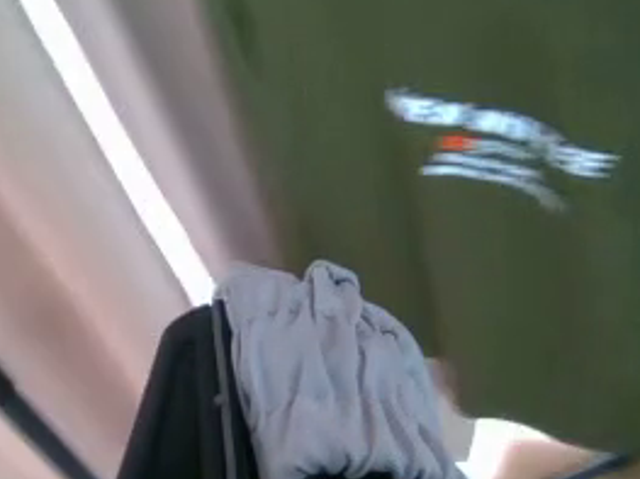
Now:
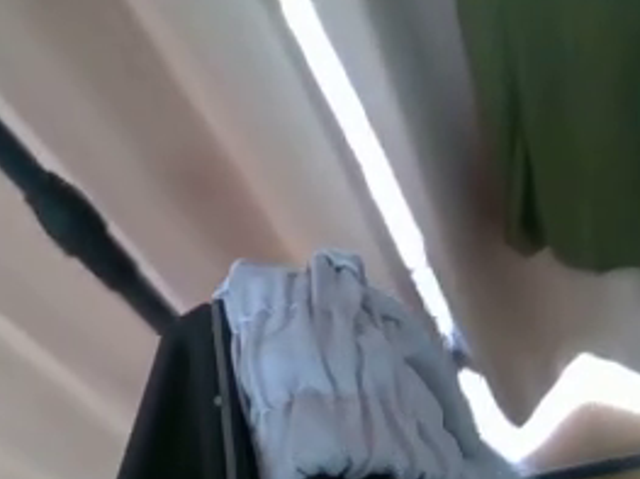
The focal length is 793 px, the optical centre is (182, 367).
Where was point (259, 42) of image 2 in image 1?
[96, 191]
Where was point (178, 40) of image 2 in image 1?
[24, 195]
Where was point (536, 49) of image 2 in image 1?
[314, 182]
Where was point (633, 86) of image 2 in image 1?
[389, 202]
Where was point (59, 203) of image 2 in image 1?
out of view
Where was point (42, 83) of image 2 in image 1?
out of view
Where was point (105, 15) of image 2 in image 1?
out of view
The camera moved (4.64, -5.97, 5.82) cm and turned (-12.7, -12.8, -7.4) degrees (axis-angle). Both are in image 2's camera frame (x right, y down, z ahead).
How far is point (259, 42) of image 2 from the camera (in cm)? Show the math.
In image 1: (96, 191)
Lens distortion: small
With the camera's turn undone = (96, 191) rotated by (12.7, 12.8, 7.4) degrees = (312, -7)
Parallax in x = 312 - 259 = 53 px
Pixels from centre = 312 - 182 = 130 px
Depth = (focal length · move right - pixels from centre · move ahead) / parallax = (793 · 4.64 - 130 · 5.82) / 53 = (3679.52 - 756.6) / 53 = 2922.92 / 53 = 55.1 cm
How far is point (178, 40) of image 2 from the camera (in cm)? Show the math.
In image 1: (24, 195)
Lens distortion: small
With the camera's turn undone = (24, 195) rotated by (12.7, 12.8, 7.4) degrees = (235, -6)
Parallax in x = 235 - 178 = 57 px
Pixels from centre = 235 - 182 = 53 px
Depth = (focal length · move right - pixels from centre · move ahead) / parallax = (793 · 4.64 - 53 · 5.82) / 57 = (3679.52 - 308.46) / 57 = 3371.06 / 57 = 59.1 cm
